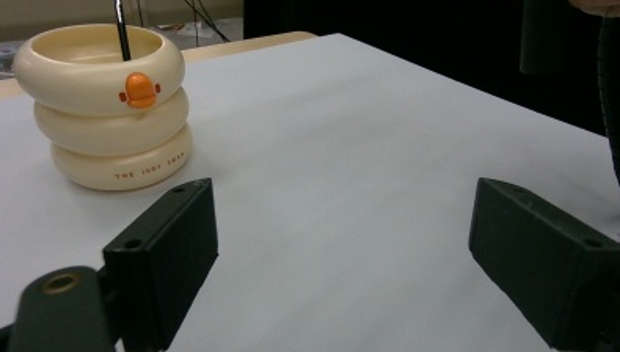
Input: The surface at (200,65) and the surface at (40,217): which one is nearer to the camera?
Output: the surface at (40,217)
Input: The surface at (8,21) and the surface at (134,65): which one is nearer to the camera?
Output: the surface at (134,65)
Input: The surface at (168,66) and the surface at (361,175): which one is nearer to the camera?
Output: the surface at (168,66)
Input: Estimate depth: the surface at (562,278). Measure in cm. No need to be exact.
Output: 7 centimeters
